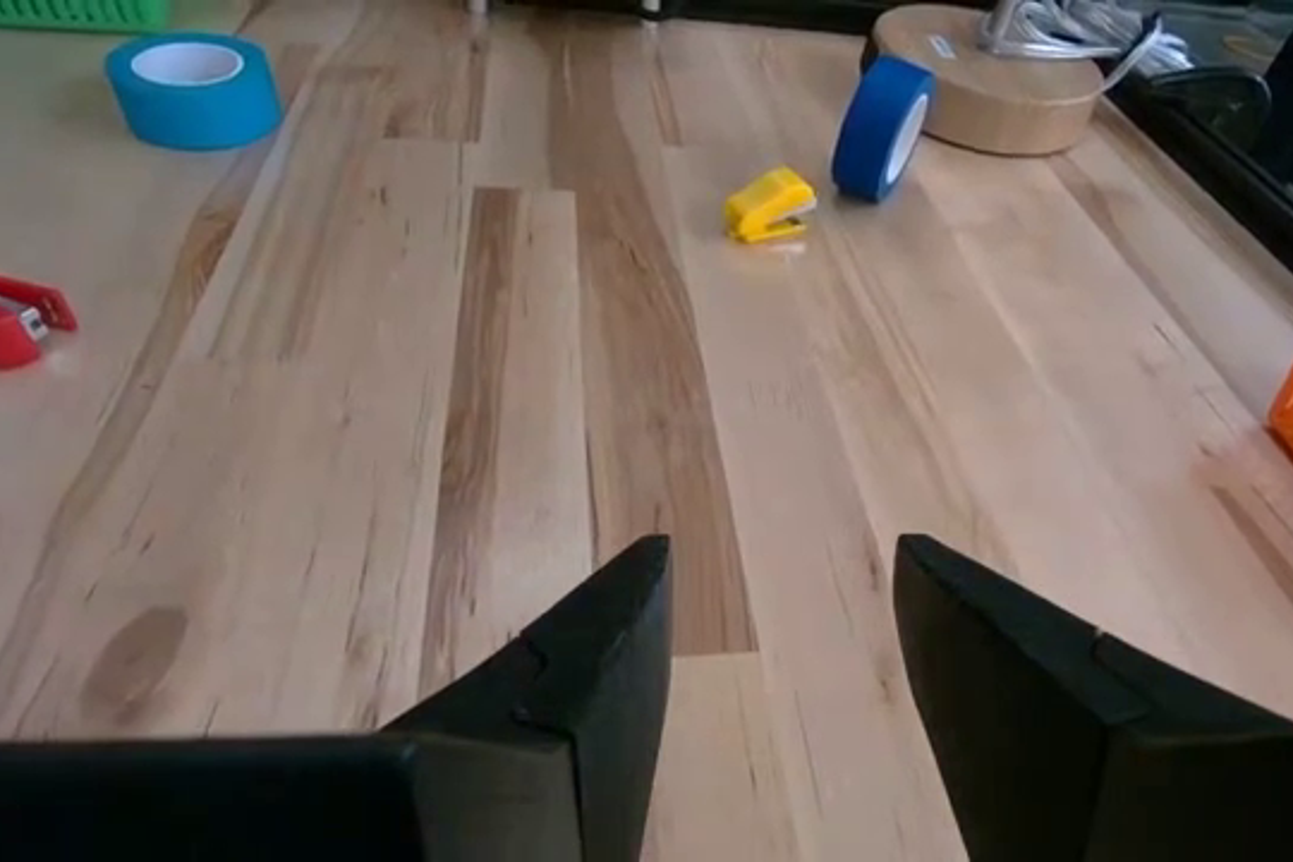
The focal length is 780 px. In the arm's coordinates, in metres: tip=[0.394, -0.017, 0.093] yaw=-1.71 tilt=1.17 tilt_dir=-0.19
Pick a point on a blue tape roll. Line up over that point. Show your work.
Blue tape roll: pixel (192, 82)
Spot straight below the gripper: (721, 826)
Offset right in the picture ≈ -0.227 m
Offset up in the picture ≈ 0.265 m
Picture right, in the arm's axes = (cos(yaw), sin(yaw)) = (cos(-1.71), sin(-1.71)) = (-0.139, -0.990)
Picture up, in the arm's axes = (-sin(yaw), cos(yaw)) = (0.990, -0.139)
Move = offset right × picture right + offset up × picture up = -0.227 × (-0.139, -0.990) + 0.265 × (0.990, -0.139) = (0.294, 0.188) m
New position = tip + move = (0.394, -0.017) + (0.294, 0.188) = (0.688, 0.171) m
Length of the move = √(0.294² + 0.188²) = 0.349 m
Lined up already (within 0.02 m)? 0.349 ≥ 0.02, so no
